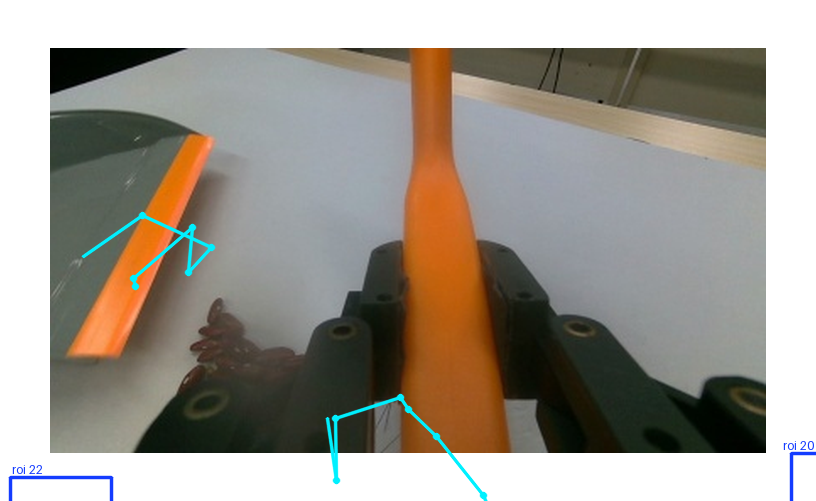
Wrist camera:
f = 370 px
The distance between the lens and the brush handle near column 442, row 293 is 90 mm.
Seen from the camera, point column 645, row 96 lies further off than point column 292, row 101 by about 821 mm.
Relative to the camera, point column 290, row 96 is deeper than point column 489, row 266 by 278 mm.
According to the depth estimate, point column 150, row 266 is 184 mm from the camera.
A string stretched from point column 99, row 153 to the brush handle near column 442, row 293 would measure 302 mm.
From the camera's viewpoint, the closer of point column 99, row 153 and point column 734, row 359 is point column 734, row 359.
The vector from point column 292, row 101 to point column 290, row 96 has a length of 13 mm.
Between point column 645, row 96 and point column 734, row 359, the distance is 1320 mm.
